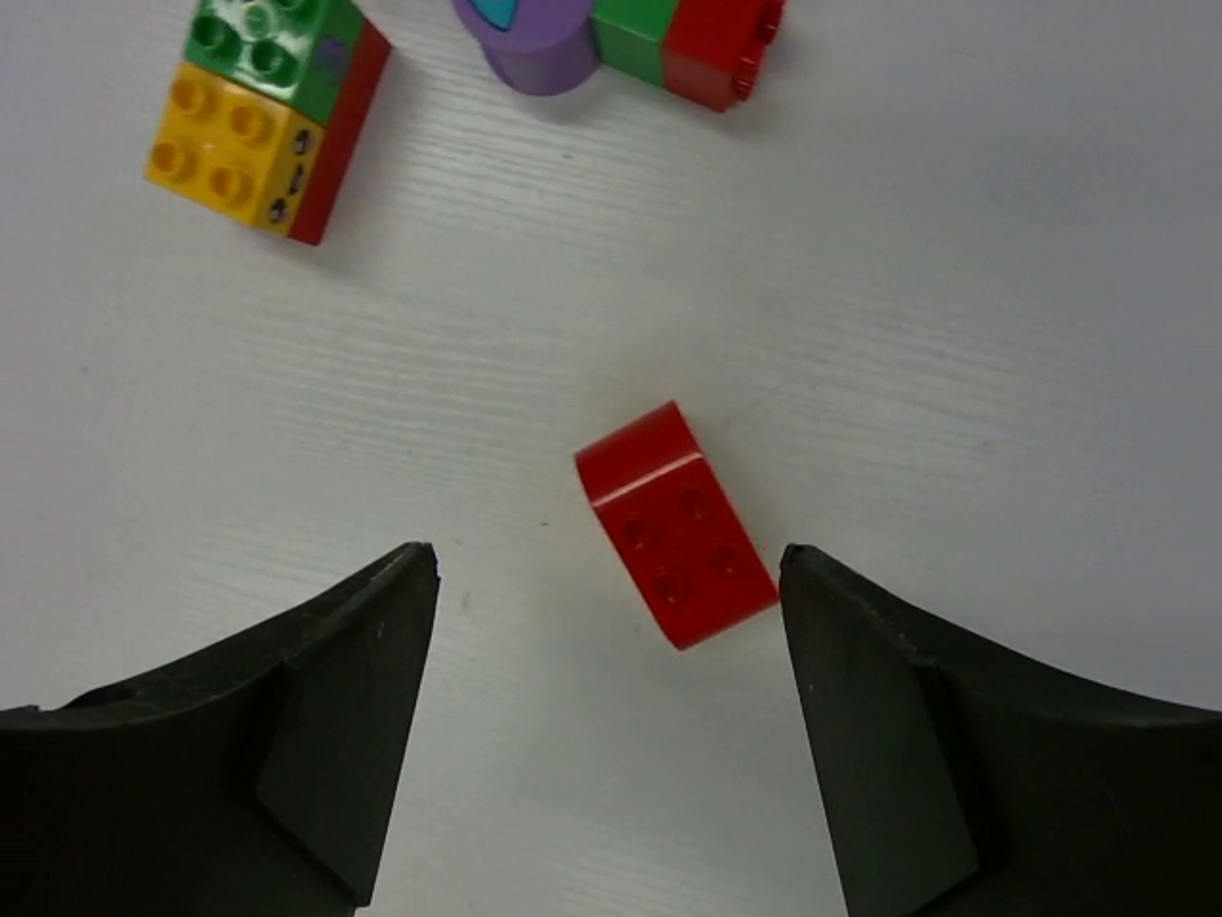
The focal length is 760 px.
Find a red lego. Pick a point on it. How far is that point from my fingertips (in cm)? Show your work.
Where the fingertips would meet: pixel (604, 561), depth: about 14.9 cm
Red lego: pixel (663, 511), depth: about 18.8 cm
Ahead = object depth - fingertip depth = 18.8 - 14.9 = 3.9 cm
Right of the fingertips: about 1.5 cm
Down from the fingertips: about -0.7 cm
Total distance = sqrt(ahead^2 + right^2 + down^2) = sqrt(3.9^2 + 1.5^2 + (-0.7)^2) = 4.2 cm
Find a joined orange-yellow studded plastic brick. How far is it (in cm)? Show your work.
Location: (235, 151)
Opposite edges: (209, 205), (257, 95)
Apparent size = sqrt((257 - 209)^2 + (205 - 95)^2) = 120 px
Actual size: about 3.0 cm
Distance = focal length * actual size / apparent size = 760 * 3.0 / 120 = 19.0 cm
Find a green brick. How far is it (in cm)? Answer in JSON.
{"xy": [287, 48], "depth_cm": 18.3}
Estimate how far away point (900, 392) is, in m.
0.22
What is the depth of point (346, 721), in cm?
10.2
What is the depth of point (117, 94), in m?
0.23
